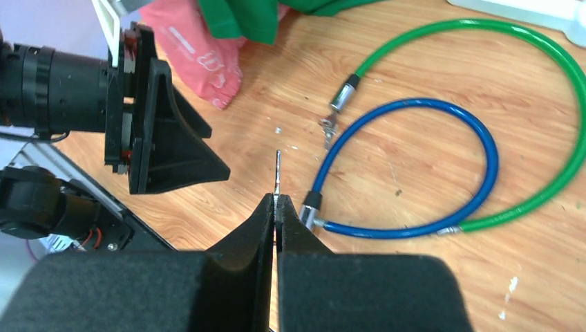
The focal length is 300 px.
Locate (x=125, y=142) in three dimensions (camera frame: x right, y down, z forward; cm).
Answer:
(-12.7, -1.6, 22.8)

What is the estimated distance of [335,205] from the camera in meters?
0.377

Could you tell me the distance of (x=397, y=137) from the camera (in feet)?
1.256

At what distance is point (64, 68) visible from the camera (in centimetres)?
19.8

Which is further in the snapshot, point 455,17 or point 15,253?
point 15,253

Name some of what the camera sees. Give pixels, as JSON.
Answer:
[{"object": "thin metal key", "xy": [277, 169]}]

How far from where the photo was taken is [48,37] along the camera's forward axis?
0.597 metres

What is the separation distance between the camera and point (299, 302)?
30 millimetres

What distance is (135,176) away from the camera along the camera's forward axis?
0.217 meters

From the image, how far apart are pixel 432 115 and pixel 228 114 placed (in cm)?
30.6

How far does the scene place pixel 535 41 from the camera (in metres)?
0.362

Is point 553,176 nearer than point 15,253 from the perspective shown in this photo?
Yes

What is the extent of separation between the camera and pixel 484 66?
380 millimetres

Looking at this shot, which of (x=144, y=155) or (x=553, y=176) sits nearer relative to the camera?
(x=144, y=155)

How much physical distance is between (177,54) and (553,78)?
0.471m

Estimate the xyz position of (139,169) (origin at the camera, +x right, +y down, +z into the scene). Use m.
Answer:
(-0.108, 0.004, 0.213)

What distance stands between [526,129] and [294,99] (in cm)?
29.7

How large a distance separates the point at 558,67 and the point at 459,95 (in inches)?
4.33
